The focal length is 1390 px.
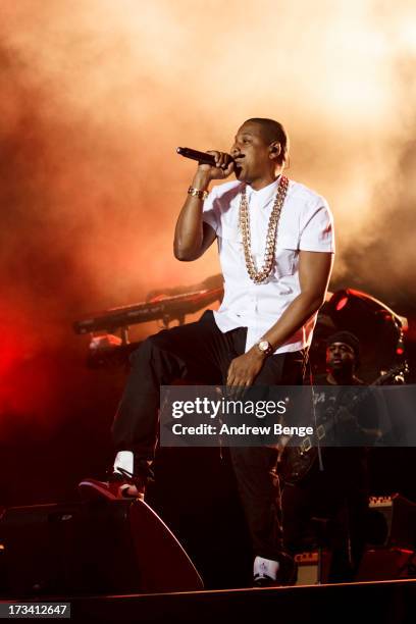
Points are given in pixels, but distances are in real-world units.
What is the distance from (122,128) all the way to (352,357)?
2102 mm

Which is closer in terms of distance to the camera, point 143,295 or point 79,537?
point 79,537

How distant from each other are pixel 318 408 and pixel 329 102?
79.4 inches

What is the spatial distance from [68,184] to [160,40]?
1.05 metres

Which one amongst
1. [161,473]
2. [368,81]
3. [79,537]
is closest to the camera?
[79,537]

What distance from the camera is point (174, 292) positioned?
8578 mm

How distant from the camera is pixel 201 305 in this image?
8.59 metres

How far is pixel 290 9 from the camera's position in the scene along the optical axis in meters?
8.75

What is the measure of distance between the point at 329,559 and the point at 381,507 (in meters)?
0.85

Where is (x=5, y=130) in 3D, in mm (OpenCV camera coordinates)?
(-1196, -1076, 8227)

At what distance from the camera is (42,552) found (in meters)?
4.34

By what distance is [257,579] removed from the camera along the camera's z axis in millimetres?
4367

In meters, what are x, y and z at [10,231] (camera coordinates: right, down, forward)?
(-1.16, -0.47, 8.16)

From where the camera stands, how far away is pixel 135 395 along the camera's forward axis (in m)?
4.59

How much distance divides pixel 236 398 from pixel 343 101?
4.85m

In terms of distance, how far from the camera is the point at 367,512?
8242mm

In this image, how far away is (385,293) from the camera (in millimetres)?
9555

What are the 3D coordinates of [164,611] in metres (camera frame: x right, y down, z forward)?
(-0.10, 0.72, 3.33)

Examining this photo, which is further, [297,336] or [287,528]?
[287,528]

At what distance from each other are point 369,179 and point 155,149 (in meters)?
1.61

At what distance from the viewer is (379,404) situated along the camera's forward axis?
8.64 meters

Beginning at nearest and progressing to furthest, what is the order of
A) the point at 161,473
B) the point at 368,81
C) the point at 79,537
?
the point at 79,537, the point at 161,473, the point at 368,81

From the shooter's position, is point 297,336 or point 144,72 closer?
point 297,336
